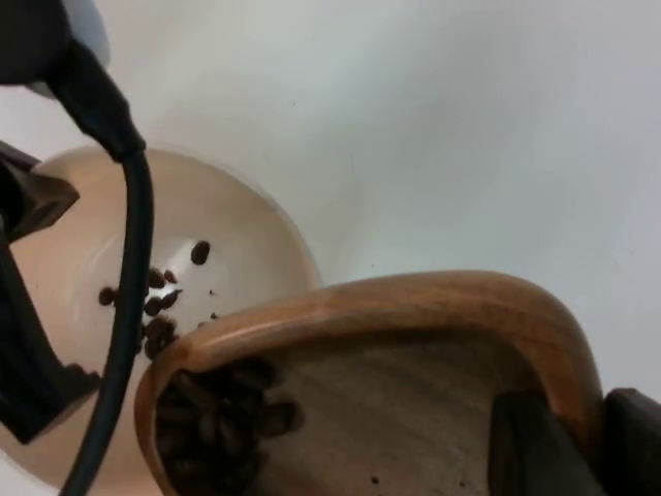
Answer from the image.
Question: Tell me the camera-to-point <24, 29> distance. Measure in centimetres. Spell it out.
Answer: thirteen centimetres

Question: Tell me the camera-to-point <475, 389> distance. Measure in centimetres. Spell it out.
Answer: thirteen centimetres

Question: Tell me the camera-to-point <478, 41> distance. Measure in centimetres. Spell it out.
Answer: thirty-four centimetres

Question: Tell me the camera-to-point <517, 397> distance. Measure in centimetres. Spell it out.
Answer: eleven centimetres

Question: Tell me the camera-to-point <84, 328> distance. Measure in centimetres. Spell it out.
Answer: thirty-four centimetres

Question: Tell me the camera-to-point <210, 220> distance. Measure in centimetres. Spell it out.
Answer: thirty-four centimetres

